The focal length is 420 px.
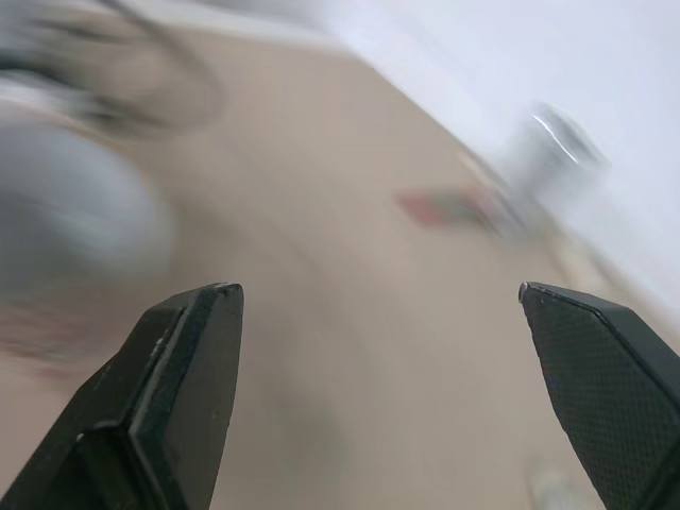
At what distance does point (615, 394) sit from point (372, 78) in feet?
2.628

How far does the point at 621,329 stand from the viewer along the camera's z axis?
70 mm

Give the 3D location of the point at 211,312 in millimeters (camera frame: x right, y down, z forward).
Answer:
(-24, 10, 76)

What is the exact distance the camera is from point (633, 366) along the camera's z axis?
65 millimetres

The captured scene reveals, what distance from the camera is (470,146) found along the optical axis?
27.19 inches

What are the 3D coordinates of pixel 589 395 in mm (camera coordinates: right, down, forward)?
(46, 26, 76)

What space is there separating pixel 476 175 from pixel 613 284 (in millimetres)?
227

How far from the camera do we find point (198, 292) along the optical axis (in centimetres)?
8.2

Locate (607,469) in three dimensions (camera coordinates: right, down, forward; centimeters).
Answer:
(4.5, 3.6, 7.0)

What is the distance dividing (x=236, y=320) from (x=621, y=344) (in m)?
0.076

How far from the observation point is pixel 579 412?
7.9 centimetres

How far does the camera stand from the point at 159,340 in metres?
0.066

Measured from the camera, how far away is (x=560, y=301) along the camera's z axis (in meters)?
0.087

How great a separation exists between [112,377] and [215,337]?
0.020 meters

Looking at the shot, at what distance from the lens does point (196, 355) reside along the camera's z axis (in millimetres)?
66

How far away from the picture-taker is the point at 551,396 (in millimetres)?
91
